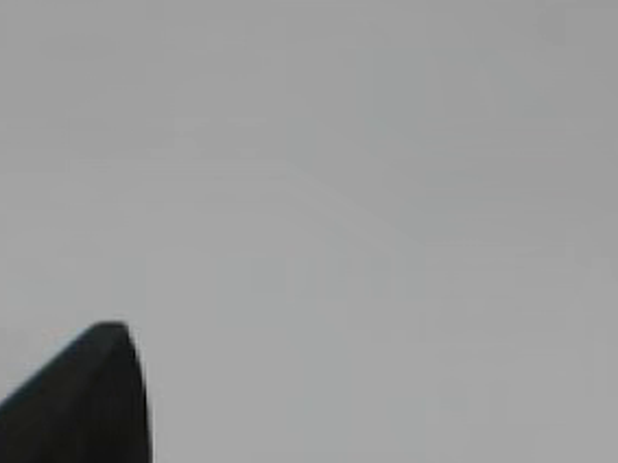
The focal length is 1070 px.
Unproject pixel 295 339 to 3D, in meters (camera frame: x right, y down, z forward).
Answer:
(-0.004, 0.038, 0.380)

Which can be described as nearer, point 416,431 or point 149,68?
point 416,431

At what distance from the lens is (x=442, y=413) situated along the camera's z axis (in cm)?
36.6

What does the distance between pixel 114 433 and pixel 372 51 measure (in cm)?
36.8

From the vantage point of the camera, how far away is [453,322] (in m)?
0.387

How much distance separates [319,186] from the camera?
419 mm

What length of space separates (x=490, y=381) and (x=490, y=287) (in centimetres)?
3.9

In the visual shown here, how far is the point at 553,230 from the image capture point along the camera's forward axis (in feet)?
1.349

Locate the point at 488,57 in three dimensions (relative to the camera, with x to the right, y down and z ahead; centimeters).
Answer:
(7.8, -7.6, 46.3)

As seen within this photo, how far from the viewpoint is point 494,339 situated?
38.3 cm

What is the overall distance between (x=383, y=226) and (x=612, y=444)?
0.382 ft

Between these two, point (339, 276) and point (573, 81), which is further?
point (573, 81)

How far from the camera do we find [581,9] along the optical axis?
48.4 centimetres

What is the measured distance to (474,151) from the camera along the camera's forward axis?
1.418 feet

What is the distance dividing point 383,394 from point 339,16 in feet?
0.603

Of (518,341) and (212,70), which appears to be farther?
(212,70)

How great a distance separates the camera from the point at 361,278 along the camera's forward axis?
0.395 meters

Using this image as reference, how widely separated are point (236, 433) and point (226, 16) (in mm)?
194

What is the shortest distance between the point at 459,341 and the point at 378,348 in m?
0.029

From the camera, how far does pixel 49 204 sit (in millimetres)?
408

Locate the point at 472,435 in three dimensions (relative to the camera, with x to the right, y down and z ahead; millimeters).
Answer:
(55, 69, 361)
